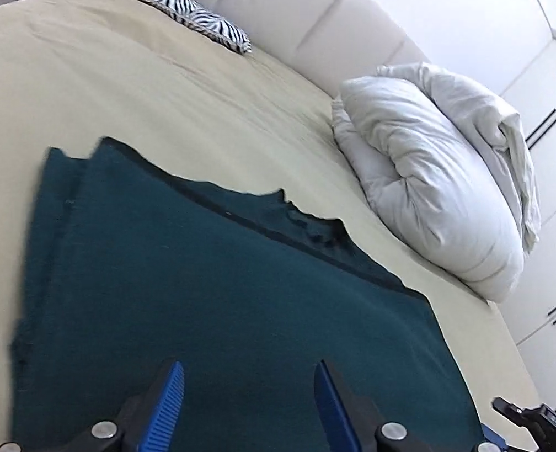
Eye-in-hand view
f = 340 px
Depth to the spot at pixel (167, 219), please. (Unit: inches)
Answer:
8.6
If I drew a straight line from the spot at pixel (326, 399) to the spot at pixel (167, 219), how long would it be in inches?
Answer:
6.4
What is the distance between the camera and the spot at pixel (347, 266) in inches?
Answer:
13.6
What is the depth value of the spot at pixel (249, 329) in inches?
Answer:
7.8
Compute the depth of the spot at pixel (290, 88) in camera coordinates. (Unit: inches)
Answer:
42.7
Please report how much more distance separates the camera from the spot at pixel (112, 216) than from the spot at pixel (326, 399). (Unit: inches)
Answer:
3.5
